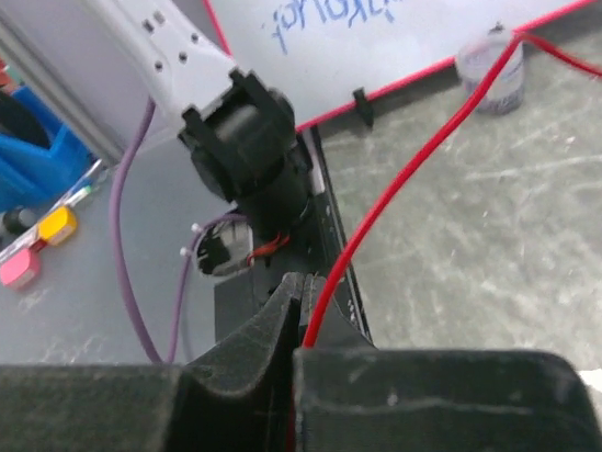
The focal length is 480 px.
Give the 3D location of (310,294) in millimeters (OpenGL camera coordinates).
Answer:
(3, -17, -121)

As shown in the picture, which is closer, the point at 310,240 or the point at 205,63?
the point at 205,63

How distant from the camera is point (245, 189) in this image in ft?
1.274

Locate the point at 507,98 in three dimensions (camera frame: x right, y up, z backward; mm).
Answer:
(194, 120, -436)

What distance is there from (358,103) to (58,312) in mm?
400

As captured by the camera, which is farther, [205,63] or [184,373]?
[205,63]

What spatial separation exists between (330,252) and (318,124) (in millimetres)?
204

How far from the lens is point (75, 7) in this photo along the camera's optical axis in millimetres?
578

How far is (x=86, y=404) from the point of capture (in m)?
0.032

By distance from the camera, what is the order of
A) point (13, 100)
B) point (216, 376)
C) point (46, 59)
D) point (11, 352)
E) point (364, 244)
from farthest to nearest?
point (13, 100), point (46, 59), point (11, 352), point (364, 244), point (216, 376)

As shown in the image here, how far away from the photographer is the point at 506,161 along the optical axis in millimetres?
409

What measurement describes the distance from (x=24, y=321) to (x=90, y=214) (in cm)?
16.1

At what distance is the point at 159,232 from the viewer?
553 mm

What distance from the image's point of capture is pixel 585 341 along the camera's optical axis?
289mm

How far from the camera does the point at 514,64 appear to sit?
16.60 inches

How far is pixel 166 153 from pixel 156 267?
21.6cm

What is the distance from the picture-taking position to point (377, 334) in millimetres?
355

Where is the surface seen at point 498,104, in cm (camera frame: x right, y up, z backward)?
(18.7, 11.5, -44.2)

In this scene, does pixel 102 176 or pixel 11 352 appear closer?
pixel 11 352

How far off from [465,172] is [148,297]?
13.05 inches

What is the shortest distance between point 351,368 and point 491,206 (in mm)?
384

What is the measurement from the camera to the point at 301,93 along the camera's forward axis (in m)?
0.528

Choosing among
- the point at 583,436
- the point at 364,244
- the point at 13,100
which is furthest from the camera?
the point at 13,100
